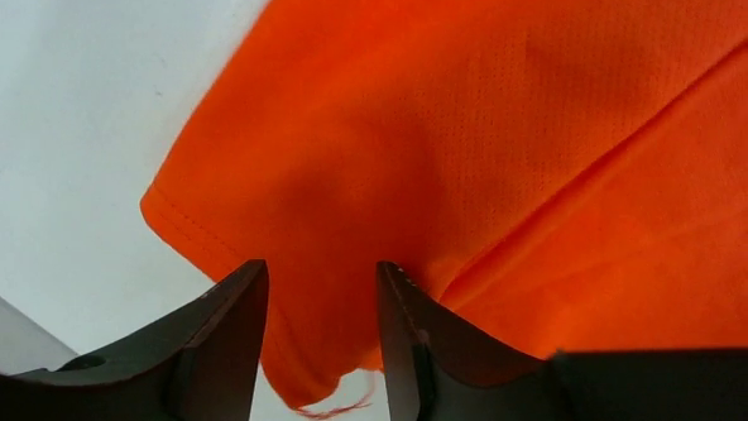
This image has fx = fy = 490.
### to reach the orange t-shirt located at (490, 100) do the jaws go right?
yes

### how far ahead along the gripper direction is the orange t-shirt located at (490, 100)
33 mm

